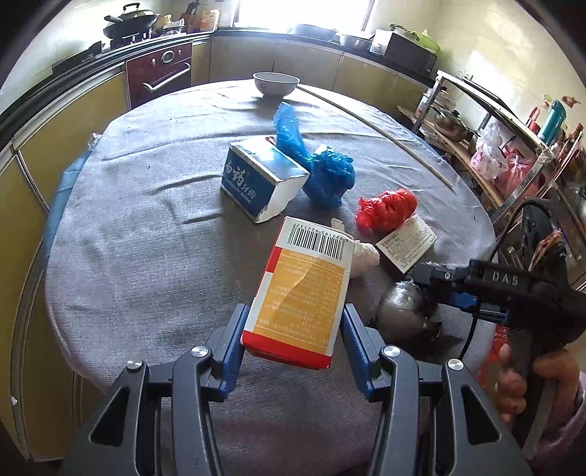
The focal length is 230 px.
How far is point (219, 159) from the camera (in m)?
0.289
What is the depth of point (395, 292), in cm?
18.4
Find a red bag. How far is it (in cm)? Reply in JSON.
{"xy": [388, 209], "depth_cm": 24.3}
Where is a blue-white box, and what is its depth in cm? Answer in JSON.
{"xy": [262, 179], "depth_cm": 21.1}
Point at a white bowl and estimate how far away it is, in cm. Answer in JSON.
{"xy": [275, 83], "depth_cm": 41.2}
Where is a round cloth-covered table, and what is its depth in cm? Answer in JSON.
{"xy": [147, 256], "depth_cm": 19.0}
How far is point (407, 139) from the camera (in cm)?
49.5
